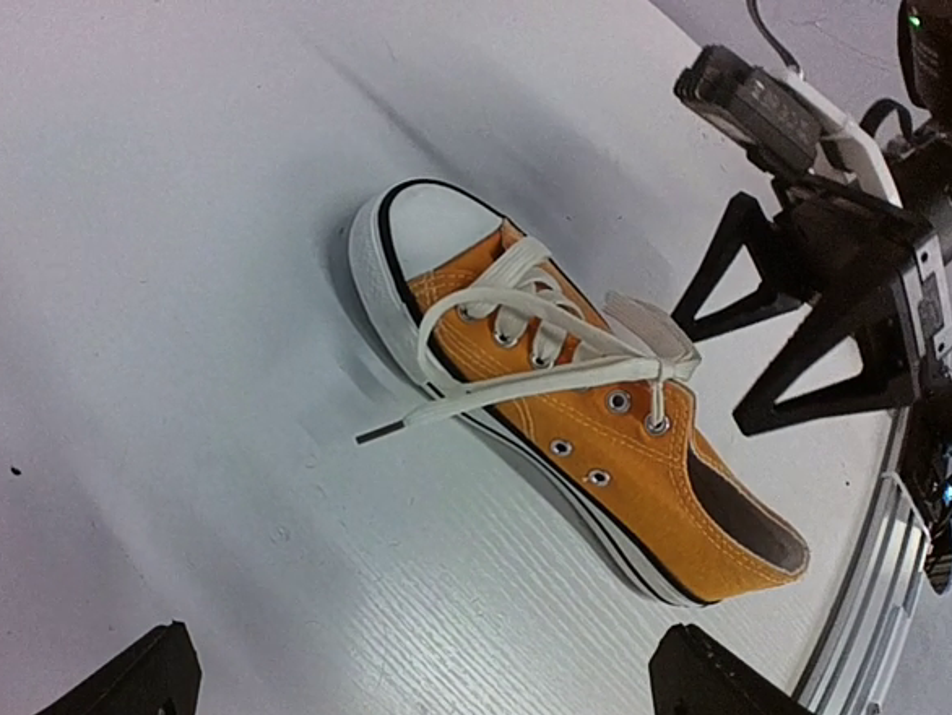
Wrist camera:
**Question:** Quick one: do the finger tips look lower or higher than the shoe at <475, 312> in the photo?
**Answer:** lower

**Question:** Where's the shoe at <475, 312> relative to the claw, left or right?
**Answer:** right

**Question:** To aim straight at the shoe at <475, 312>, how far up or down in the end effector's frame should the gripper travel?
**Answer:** up by 0.8 inches

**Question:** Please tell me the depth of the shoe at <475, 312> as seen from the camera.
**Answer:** approx. 8.1 inches

